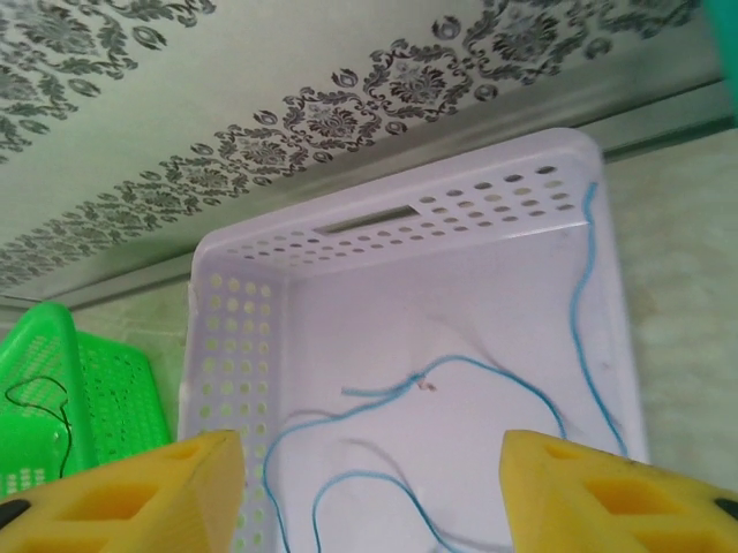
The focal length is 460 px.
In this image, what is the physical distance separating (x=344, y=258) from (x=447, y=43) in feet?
0.501

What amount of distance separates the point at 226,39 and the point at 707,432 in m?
0.294

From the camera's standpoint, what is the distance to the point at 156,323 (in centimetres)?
46.6

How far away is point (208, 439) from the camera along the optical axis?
8.5cm

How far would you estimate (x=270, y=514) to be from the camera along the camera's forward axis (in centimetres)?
32.6

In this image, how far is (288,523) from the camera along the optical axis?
1.061ft

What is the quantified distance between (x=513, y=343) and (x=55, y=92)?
11.49 inches

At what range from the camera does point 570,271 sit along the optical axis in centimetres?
25.3

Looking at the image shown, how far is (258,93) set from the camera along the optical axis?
255 mm

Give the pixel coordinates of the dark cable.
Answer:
(47, 403)

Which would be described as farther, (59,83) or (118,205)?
(118,205)

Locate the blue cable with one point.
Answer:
(456,358)

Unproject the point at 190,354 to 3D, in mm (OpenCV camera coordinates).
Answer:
(-117, 48, 296)

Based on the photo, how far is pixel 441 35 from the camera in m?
0.219

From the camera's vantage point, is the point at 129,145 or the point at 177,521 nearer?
the point at 177,521

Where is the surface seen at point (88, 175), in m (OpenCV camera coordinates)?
(-0.208, -0.078, 0.333)

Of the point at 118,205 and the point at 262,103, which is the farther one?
the point at 118,205

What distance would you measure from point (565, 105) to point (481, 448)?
0.209 metres

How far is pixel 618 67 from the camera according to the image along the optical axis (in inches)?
9.49
